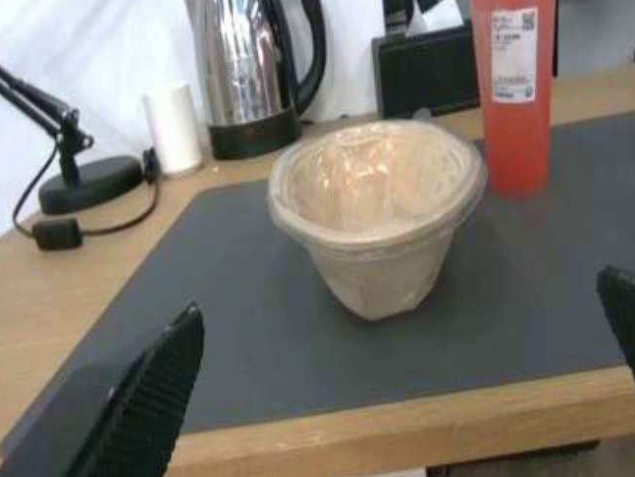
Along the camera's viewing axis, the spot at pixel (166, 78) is 0.905 m out.
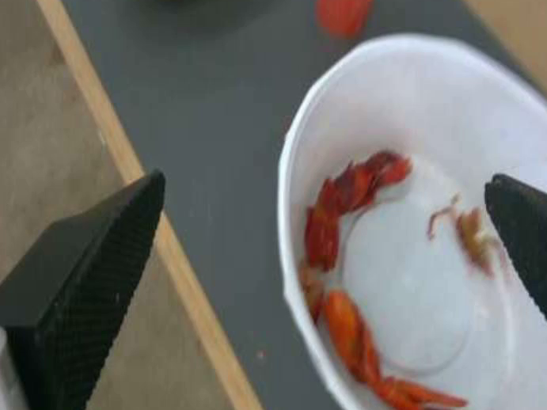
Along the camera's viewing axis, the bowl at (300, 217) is 0.302 m out.
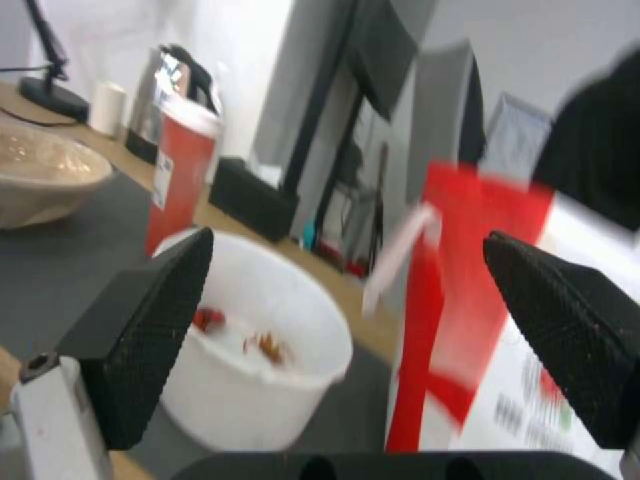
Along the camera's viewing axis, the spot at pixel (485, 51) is 2.711 m out.
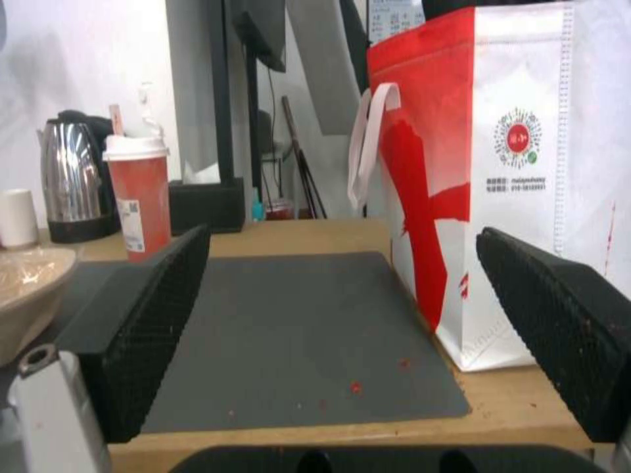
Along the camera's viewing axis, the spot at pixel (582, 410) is 0.079 m out.
